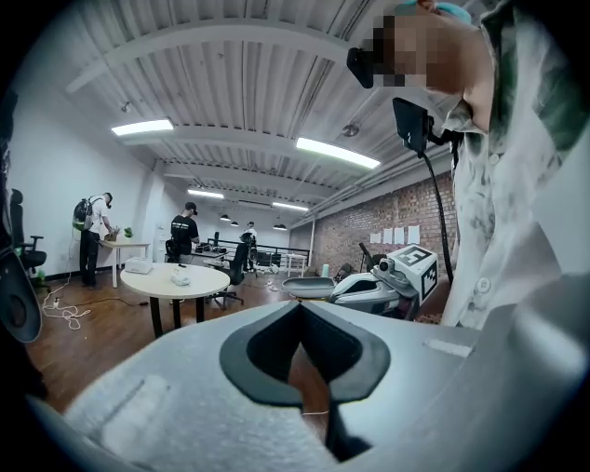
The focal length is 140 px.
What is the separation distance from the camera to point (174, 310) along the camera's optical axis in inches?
44.79

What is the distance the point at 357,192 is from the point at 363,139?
55.55 inches

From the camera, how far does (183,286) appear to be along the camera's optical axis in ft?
2.765

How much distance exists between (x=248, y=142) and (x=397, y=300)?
264.3 cm

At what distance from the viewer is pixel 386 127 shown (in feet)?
4.999

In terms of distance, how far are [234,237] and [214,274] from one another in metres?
4.419

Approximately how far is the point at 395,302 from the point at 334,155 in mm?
1912

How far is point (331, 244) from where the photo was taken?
4555mm

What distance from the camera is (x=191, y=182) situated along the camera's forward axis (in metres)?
4.345

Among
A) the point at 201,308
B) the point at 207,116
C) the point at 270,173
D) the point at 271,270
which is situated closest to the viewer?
the point at 201,308

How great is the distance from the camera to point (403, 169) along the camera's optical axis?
182.7 cm

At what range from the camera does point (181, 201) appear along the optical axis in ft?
14.355

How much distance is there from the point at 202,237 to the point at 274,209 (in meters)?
3.167

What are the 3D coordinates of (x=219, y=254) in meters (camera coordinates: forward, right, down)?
(2.824, -1.640, 0.406)

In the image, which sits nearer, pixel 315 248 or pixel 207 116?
pixel 207 116

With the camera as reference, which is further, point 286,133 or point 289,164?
point 289,164

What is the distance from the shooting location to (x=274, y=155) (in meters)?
2.801

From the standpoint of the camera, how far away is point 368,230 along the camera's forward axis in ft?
9.779

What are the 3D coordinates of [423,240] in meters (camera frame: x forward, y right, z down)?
(1.685, 1.945, 0.076)

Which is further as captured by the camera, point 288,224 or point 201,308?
point 288,224

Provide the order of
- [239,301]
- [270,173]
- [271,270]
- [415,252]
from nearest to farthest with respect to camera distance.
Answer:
[415,252] → [239,301] → [270,173] → [271,270]

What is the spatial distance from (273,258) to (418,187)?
496.5cm

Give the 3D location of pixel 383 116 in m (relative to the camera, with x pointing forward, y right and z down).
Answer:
(1.363, 1.203, -1.616)
